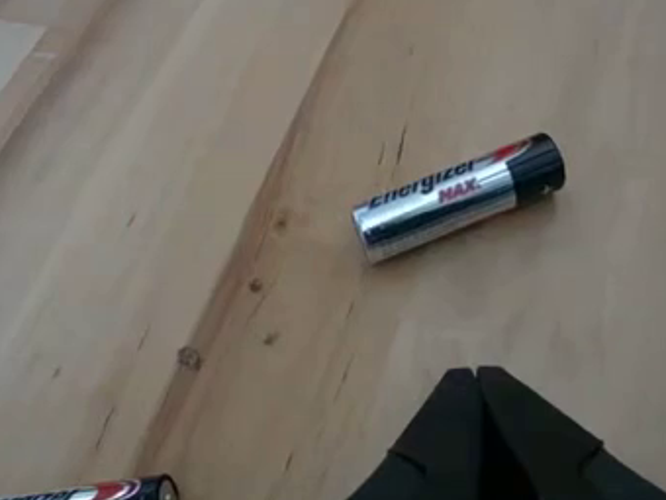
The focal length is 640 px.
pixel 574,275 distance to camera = 5.5 inches.
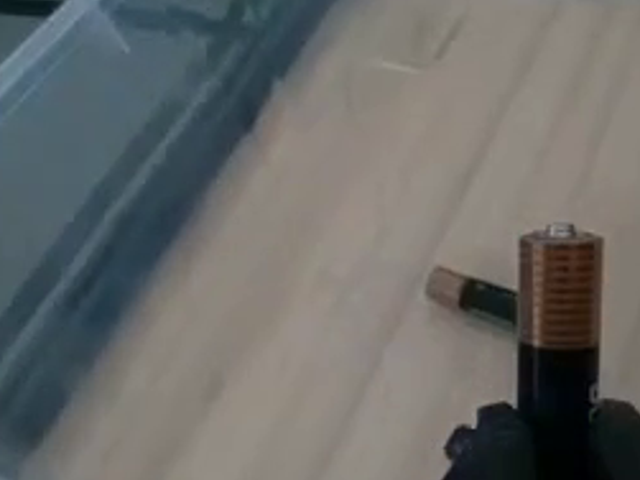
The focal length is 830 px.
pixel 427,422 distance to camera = 12.2 inches.
